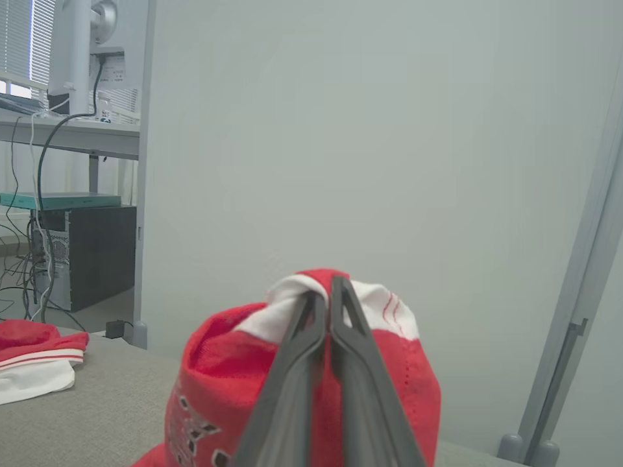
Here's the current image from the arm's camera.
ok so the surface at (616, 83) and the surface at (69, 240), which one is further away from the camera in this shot The surface at (69, 240)
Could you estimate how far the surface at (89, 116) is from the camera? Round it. Roughly 102cm
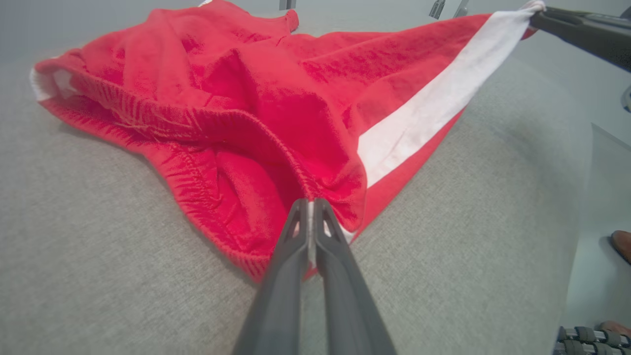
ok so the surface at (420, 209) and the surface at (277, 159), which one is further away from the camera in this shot The surface at (420, 209)
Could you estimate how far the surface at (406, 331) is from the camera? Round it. Roughly 12cm
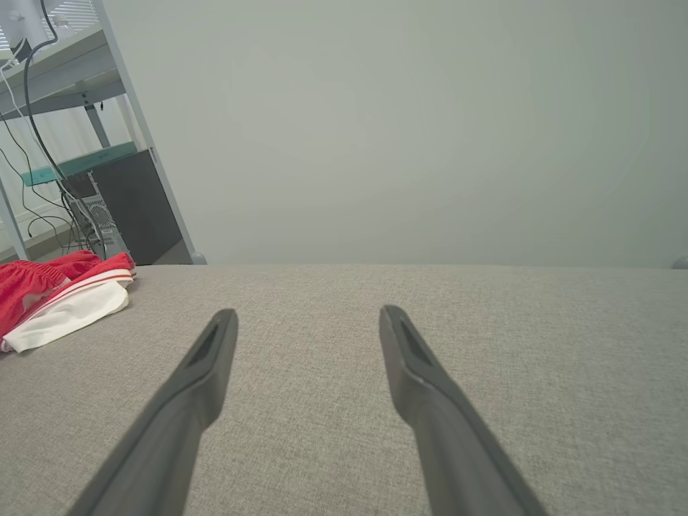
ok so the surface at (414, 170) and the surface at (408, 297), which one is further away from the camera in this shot The surface at (414, 170)
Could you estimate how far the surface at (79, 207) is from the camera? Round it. Roughly 136cm
